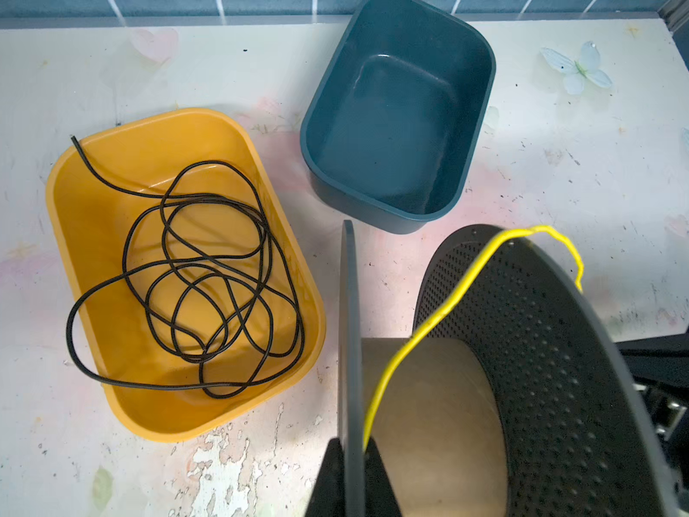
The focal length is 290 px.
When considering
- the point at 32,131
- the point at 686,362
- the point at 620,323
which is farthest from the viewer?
the point at 620,323

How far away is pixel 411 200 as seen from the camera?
34.7cm

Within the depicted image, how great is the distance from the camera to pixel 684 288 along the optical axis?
1.206ft

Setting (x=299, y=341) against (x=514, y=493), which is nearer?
(x=514, y=493)

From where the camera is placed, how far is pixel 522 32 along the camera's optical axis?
457 millimetres

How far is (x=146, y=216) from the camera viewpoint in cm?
30.2

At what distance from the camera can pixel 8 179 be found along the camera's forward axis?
30.2 cm

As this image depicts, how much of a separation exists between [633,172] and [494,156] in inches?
8.29

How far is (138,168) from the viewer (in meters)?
0.29

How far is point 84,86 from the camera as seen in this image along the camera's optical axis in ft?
1.12

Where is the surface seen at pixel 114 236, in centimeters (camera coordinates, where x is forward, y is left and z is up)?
(28.4, 22.0, 1.9)

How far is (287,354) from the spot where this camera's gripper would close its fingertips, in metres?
0.19

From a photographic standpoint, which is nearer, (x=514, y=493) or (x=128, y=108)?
(x=514, y=493)

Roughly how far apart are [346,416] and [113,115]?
40.7 cm

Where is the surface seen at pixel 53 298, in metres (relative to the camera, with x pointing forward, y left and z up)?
(0.275, 0.273, -0.035)

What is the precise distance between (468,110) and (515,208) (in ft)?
0.41

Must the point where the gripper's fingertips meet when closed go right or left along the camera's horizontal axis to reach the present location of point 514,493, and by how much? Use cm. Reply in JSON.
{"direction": "right", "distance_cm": 6.1}

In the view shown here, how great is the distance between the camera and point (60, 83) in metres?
0.34

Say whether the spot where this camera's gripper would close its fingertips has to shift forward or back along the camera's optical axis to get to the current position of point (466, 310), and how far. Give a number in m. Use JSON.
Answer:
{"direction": "forward", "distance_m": 0.050}

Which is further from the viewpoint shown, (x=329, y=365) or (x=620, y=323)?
(x=620, y=323)

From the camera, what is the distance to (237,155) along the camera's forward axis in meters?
0.30

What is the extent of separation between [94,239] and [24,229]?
9.5 cm

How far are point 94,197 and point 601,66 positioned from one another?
0.68 metres

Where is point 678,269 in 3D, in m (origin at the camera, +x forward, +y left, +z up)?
(0.375, -0.441, -0.013)

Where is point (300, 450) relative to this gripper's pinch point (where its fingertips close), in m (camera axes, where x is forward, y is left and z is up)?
(0.171, 0.042, -0.111)

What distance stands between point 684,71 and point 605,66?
0.483ft

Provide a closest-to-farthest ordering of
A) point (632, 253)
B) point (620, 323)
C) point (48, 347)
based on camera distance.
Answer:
1. point (48, 347)
2. point (620, 323)
3. point (632, 253)
